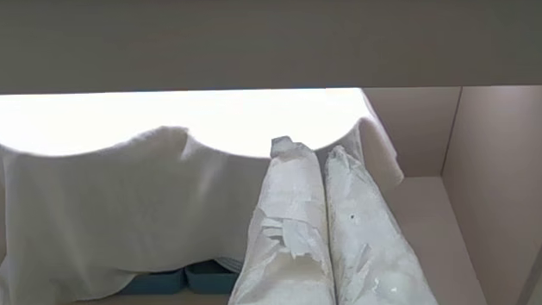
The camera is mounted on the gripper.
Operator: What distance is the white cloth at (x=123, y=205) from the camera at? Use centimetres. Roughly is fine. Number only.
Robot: 70
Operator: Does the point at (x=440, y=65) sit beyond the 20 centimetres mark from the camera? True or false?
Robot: True
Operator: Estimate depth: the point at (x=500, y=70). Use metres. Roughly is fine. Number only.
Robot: 0.49
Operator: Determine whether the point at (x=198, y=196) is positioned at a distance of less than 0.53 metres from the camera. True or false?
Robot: False
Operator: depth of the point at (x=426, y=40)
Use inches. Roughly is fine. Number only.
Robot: 18
